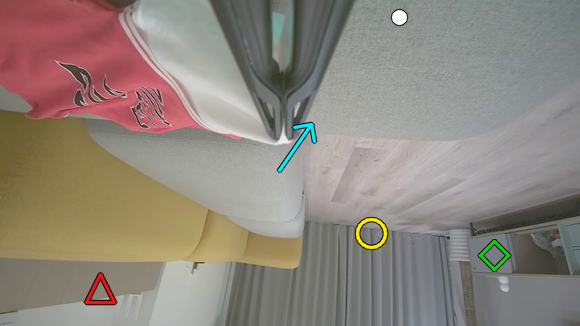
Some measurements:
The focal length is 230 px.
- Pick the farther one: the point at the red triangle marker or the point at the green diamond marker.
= point at the green diamond marker
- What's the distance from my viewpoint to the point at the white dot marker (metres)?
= 0.179
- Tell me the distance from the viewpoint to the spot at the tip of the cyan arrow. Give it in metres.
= 0.354
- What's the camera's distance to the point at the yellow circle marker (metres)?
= 3.441
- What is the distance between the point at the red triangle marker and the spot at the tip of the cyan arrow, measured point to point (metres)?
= 1.434
